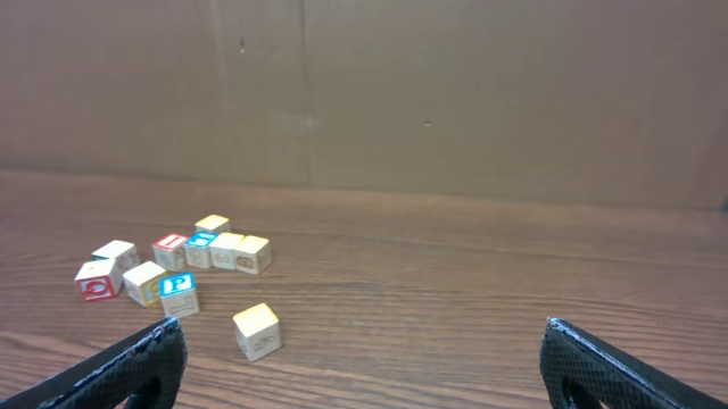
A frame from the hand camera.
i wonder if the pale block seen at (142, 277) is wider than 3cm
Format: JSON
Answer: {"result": true}
